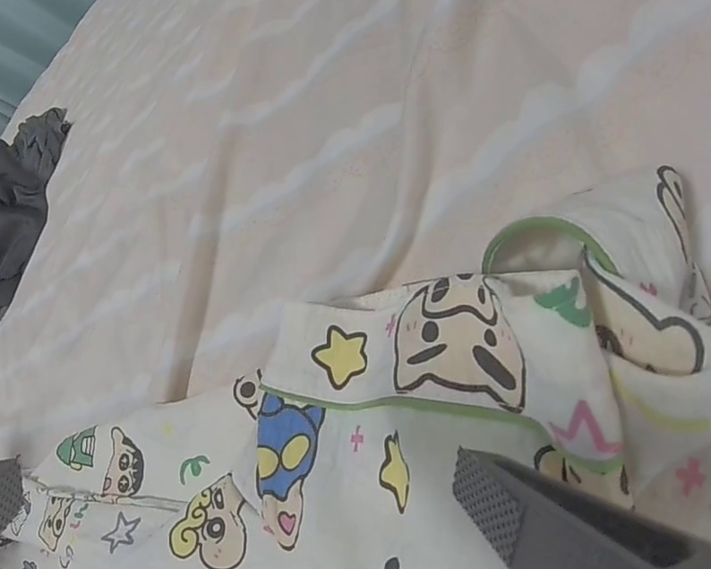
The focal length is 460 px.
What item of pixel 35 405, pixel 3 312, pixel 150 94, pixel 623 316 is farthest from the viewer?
pixel 3 312

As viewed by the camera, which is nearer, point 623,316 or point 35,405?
point 623,316

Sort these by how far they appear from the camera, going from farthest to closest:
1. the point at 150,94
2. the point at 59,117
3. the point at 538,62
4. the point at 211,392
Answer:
1. the point at 59,117
2. the point at 150,94
3. the point at 211,392
4. the point at 538,62

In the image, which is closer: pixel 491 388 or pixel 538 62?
pixel 491 388

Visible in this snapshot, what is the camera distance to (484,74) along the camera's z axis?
195 millimetres

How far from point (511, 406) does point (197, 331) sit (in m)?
0.20

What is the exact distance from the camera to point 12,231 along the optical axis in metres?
0.52

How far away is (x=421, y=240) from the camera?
200 mm

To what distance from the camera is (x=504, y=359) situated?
0.13m

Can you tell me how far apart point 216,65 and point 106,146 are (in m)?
0.21

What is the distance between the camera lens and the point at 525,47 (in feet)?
0.61

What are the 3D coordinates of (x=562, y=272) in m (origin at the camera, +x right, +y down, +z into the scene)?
(0.057, -0.002, 0.126)

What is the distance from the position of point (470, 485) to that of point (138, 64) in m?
0.62

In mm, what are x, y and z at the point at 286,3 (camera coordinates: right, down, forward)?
(-45, -219, 322)

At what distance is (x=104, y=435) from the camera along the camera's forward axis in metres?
0.26

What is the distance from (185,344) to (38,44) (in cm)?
156.5

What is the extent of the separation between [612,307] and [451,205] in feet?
0.29

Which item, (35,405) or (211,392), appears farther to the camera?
(35,405)

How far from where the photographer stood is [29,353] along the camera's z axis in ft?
1.35

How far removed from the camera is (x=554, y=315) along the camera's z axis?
123 mm

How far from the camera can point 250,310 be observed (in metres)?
0.25

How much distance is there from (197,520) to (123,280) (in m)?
0.22

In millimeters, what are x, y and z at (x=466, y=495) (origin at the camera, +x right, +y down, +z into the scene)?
(26, 47, 103)
